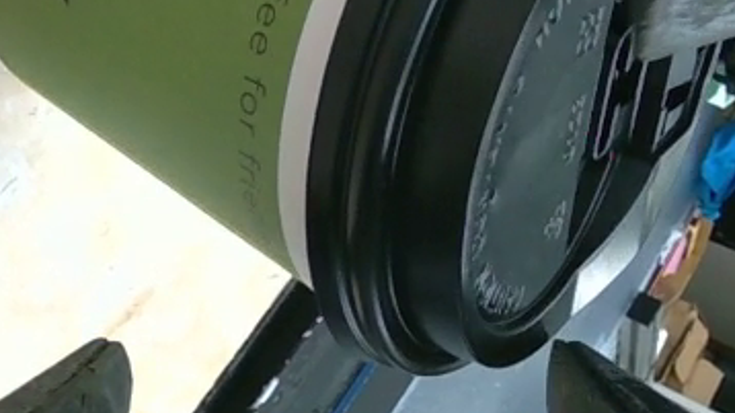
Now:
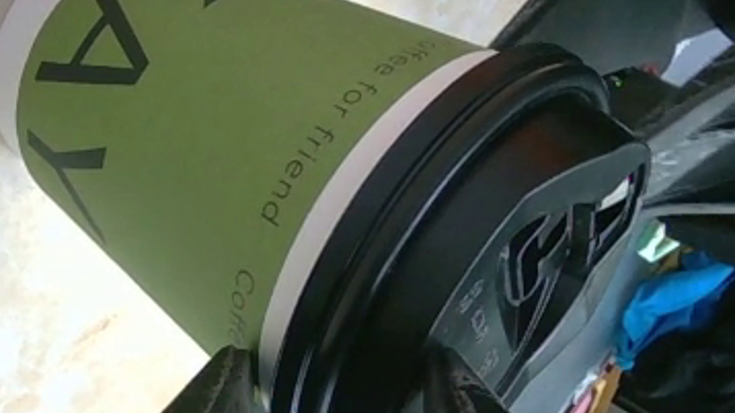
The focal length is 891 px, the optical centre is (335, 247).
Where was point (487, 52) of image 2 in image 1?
moved
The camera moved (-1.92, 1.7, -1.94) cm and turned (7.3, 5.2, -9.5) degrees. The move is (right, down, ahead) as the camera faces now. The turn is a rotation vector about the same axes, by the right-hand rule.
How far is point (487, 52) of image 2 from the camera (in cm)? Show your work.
Match in image 1: it moved, so can't triangulate
Depth by eye: about 14.5 cm
